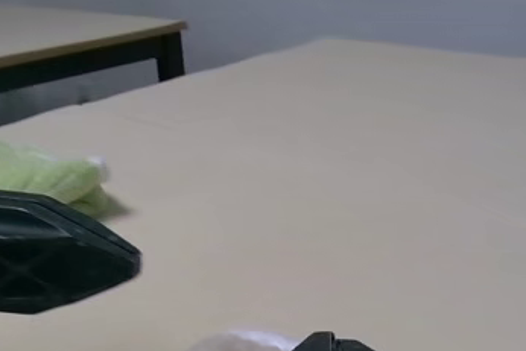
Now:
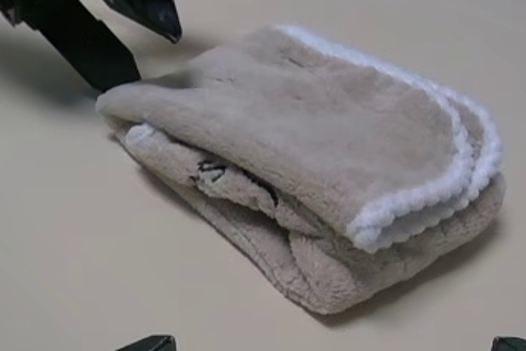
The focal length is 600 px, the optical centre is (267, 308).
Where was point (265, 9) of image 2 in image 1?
[194, 262]
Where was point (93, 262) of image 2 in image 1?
out of view
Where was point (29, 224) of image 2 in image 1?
out of view
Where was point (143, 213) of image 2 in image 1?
out of view
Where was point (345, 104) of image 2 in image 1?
out of view
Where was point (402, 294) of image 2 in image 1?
out of view
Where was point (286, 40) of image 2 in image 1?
out of view
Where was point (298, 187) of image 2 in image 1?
out of view
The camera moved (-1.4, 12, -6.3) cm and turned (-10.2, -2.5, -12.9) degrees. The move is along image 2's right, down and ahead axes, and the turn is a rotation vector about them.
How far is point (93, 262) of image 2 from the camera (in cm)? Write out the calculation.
Same point in image 1: out of view, so can't triangulate
Estimated depth ~ 22.5 cm
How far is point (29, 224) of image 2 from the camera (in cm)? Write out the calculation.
Same point in image 1: out of view, so can't triangulate
Estimated depth ~ 23.8 cm
